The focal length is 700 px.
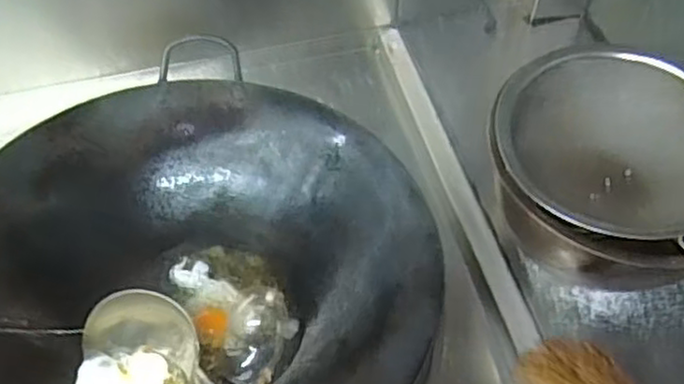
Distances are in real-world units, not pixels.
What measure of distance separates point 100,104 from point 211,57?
0.264m

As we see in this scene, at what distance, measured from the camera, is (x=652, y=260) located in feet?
2.260

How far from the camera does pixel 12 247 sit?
73.0cm

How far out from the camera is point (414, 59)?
1.054 metres

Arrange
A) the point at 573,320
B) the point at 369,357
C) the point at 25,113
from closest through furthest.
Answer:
the point at 369,357 < the point at 573,320 < the point at 25,113

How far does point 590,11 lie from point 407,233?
0.571 m

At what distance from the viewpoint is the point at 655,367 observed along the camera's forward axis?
2.606 feet

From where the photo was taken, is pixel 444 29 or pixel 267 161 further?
pixel 444 29

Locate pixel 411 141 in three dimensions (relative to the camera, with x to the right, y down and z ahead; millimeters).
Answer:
(96, -70, 994)

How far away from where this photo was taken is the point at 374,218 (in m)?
0.778

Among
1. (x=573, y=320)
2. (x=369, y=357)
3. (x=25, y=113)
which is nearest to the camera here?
(x=369, y=357)

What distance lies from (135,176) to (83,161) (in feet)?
0.203

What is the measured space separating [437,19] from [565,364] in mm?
586

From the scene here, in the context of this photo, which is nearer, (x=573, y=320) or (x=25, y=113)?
(x=573, y=320)

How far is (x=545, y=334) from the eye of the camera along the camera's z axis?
2.581 feet

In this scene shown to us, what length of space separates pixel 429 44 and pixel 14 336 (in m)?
0.700

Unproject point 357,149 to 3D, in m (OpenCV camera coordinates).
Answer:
(0.018, -0.048, 0.808)

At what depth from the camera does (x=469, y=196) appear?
2.984 ft

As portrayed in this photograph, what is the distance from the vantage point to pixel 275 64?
43.48 inches

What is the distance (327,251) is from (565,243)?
0.258 meters

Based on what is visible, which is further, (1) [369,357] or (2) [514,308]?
(2) [514,308]

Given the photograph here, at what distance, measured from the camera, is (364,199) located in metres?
0.792

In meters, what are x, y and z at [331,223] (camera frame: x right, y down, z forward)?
(-0.012, 0.037, 0.811)
